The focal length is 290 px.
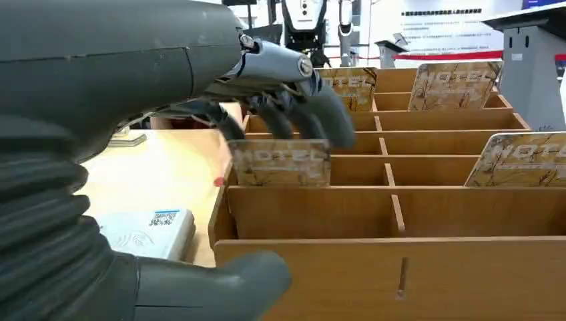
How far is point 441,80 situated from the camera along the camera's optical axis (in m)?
0.19

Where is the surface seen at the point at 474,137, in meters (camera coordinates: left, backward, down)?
(-0.121, -0.183, -0.016)

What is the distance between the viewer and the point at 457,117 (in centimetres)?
20.1

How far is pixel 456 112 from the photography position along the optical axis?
20.0cm

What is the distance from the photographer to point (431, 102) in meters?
0.20

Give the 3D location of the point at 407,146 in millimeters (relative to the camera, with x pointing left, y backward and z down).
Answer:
(-79, -189, -11)

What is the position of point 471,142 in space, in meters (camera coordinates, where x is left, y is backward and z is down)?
(-0.120, -0.185, -0.013)

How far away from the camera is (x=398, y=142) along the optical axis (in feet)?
0.62

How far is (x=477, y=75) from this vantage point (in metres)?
0.18

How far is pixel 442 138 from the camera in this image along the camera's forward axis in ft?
0.61

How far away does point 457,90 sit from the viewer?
192mm

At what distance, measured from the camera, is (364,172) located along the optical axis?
0.17 m
